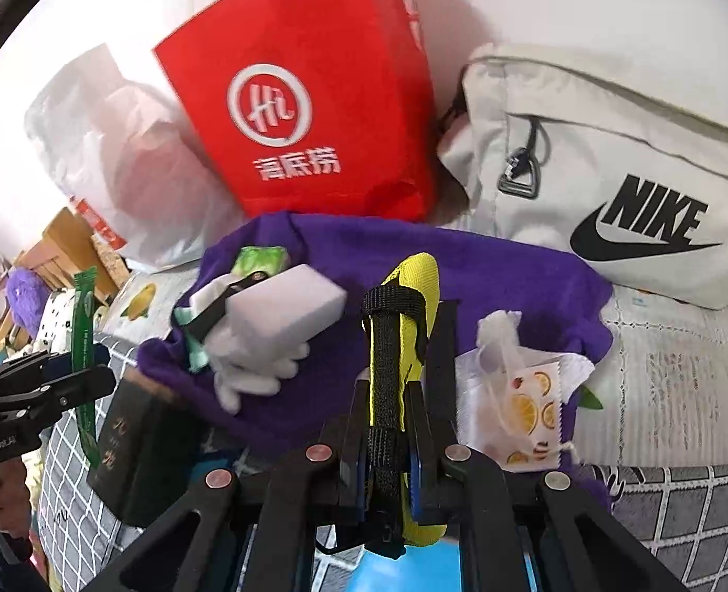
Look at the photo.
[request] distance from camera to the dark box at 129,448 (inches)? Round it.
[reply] 7
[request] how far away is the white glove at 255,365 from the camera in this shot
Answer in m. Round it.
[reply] 0.23
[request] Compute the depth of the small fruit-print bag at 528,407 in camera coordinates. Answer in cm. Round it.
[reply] 16
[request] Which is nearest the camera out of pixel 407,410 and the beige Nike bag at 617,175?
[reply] pixel 407,410
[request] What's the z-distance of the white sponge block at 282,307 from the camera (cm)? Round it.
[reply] 22
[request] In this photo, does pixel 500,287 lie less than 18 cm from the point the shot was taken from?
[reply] Nope.
